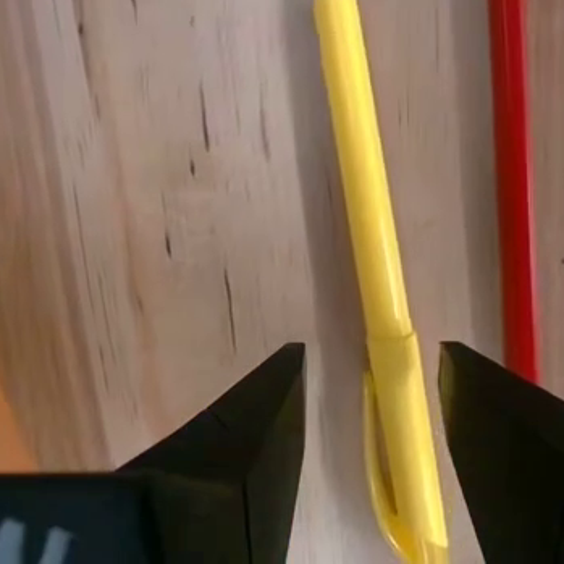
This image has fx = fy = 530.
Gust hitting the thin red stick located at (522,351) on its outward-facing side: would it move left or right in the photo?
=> left
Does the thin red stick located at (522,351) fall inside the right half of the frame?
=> yes
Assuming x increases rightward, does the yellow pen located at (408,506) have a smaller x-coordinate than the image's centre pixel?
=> no
